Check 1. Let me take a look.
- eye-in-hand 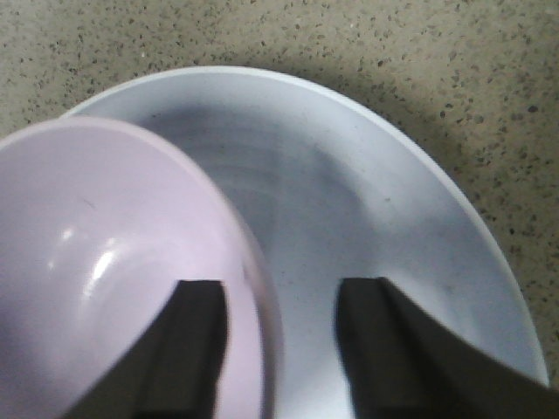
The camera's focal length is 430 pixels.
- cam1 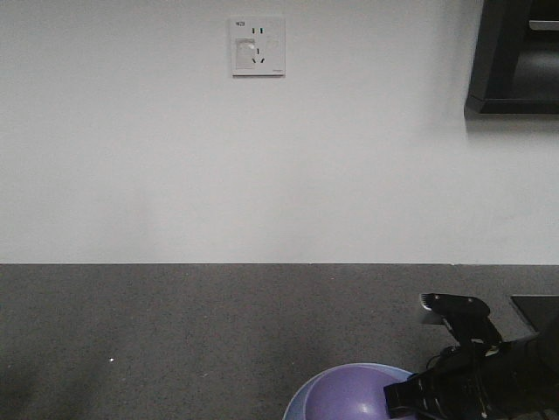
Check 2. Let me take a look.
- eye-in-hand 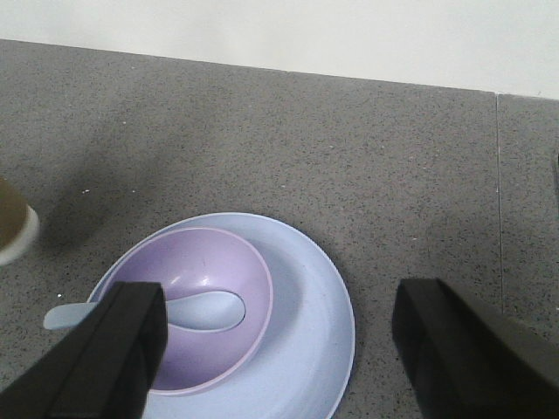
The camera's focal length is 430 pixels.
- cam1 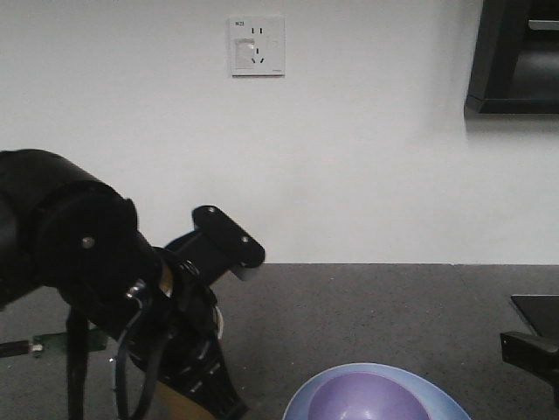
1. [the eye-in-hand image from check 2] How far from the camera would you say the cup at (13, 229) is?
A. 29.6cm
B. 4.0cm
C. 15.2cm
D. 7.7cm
A
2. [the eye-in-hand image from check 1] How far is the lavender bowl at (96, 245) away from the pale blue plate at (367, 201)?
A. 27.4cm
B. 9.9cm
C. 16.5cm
B
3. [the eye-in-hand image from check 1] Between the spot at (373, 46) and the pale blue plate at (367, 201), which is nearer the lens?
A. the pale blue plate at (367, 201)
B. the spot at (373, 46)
A
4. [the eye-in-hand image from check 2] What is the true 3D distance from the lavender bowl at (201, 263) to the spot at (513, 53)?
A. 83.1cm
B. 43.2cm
B
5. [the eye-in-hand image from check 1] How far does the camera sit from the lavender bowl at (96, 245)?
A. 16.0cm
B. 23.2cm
A
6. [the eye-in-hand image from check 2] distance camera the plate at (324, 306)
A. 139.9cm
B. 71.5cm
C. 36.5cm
C
